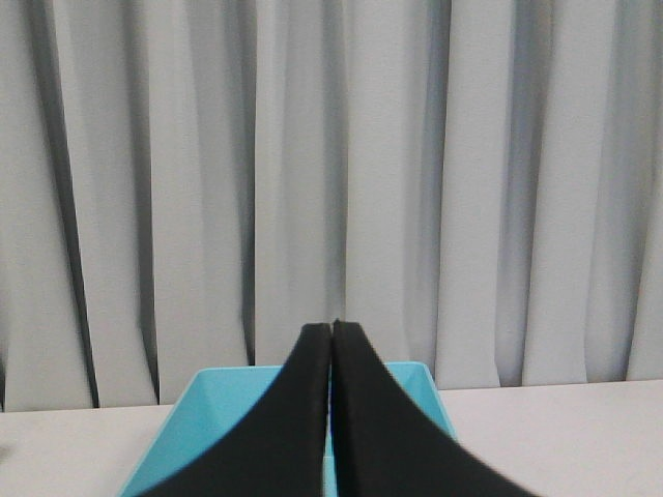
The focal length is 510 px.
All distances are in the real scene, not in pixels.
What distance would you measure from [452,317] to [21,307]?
1.804 feet

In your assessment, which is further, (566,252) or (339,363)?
(566,252)

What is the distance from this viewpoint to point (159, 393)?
692 millimetres

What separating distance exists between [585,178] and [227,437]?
66.3 centimetres

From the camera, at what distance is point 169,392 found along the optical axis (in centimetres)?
68.8

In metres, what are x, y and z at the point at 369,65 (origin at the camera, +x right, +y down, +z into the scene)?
(0.048, -0.198, 0.595)

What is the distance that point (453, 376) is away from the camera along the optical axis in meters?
0.70

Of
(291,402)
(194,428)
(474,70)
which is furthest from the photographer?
(474,70)

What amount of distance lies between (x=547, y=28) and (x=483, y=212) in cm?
22.8

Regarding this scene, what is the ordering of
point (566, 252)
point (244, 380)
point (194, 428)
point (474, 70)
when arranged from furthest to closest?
point (566, 252), point (474, 70), point (244, 380), point (194, 428)

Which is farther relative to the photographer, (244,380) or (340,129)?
(340,129)

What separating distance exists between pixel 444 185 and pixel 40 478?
0.56 metres

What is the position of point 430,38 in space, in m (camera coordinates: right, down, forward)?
(0.120, -0.233, 0.604)

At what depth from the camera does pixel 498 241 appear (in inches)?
25.65

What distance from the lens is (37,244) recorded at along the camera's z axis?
62.6 centimetres

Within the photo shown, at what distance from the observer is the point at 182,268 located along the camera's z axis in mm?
636

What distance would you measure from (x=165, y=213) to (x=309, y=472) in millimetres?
596

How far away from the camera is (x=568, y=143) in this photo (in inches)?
24.56

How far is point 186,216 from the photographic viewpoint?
620mm

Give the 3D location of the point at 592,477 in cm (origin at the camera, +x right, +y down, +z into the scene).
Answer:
(26.9, 24.6, 52.5)

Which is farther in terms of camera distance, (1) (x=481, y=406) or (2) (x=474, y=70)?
(1) (x=481, y=406)

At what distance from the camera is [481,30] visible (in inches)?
23.20

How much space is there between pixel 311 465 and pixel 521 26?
64.8 centimetres
